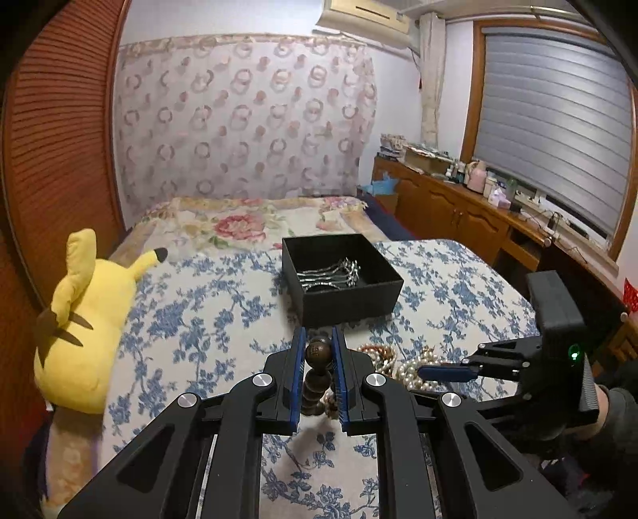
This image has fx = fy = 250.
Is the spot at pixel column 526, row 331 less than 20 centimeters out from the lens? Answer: no
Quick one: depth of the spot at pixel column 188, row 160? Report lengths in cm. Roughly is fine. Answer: 172 centimeters
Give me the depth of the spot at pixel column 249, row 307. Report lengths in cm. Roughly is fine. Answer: 30 centimeters
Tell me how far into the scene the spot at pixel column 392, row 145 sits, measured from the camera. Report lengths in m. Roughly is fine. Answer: 2.10 meters
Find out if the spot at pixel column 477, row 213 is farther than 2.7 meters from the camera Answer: no
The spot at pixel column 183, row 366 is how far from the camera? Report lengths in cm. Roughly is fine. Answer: 22 centimeters
